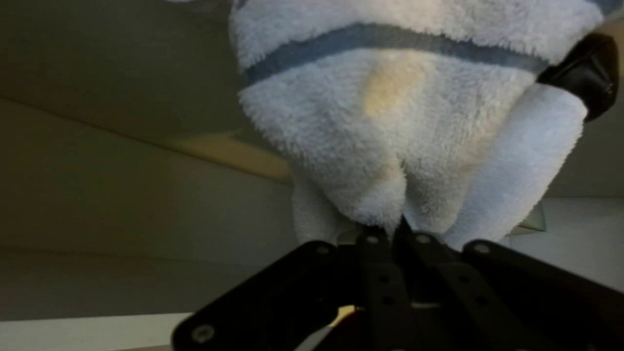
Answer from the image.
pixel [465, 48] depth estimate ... 12.7 cm
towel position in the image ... [380, 111]
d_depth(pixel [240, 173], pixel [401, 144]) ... 46.8 cm
